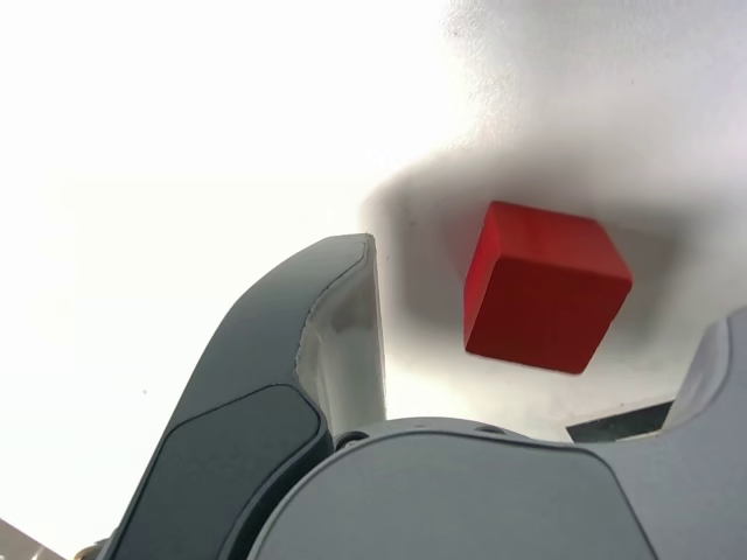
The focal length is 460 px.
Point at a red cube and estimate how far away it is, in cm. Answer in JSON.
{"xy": [543, 287], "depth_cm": 13.2}
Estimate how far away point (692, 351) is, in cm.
18.5
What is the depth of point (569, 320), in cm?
13.7
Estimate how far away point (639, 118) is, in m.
0.138
